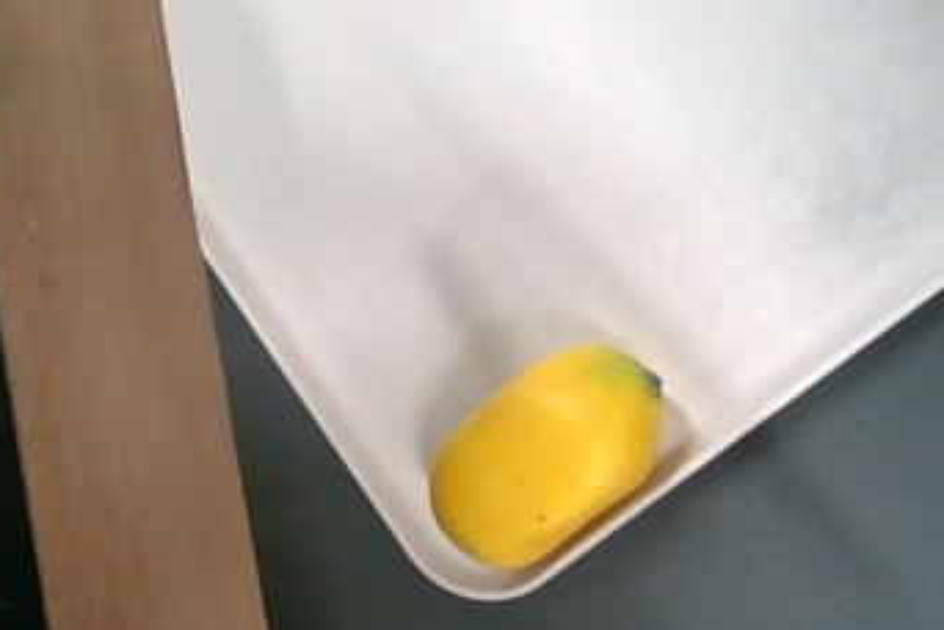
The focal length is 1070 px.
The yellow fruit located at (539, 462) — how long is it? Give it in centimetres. around 8 cm
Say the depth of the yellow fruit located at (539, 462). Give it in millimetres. around 313 mm
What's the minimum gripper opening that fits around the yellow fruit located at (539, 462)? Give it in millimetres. around 49 mm
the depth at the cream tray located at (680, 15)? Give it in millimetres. around 336 mm
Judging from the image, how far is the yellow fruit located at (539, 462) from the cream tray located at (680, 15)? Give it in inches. around 6 in
